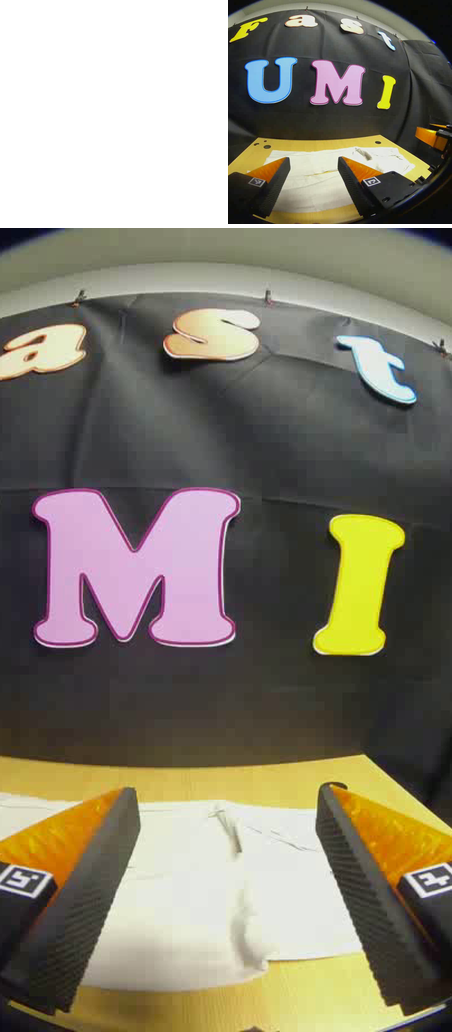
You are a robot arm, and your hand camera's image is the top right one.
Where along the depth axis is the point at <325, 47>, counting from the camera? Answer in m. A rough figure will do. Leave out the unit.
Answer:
0.49
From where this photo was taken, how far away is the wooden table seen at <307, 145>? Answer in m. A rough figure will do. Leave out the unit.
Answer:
0.64
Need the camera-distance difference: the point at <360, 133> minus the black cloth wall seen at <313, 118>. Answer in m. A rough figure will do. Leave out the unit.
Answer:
0.18
